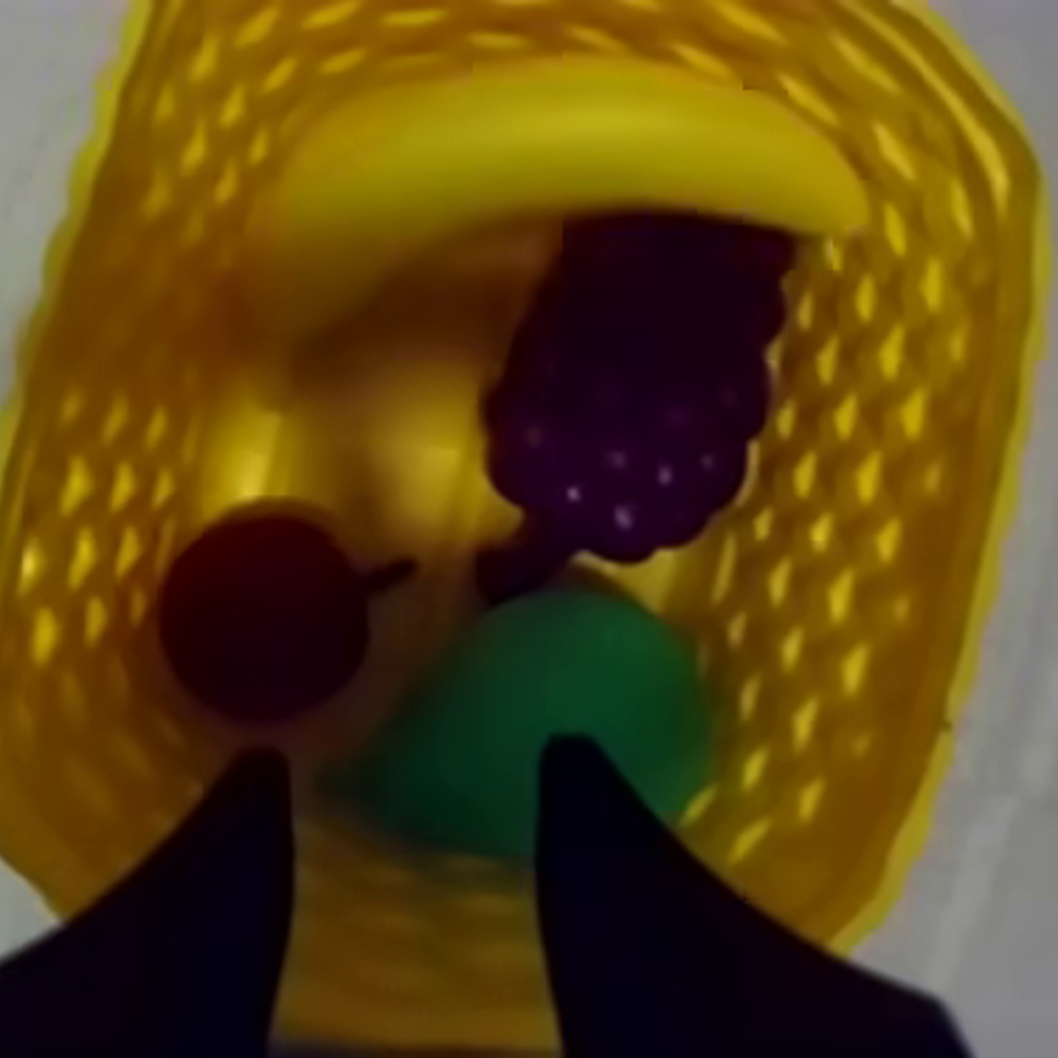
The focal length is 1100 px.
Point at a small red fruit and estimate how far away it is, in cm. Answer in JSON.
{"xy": [263, 606], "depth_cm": 24.8}
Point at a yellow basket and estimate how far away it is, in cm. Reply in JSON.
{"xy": [960, 423], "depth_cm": 20.6}
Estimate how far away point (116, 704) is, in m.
0.21
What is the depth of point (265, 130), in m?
0.23
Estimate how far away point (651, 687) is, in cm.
23.5
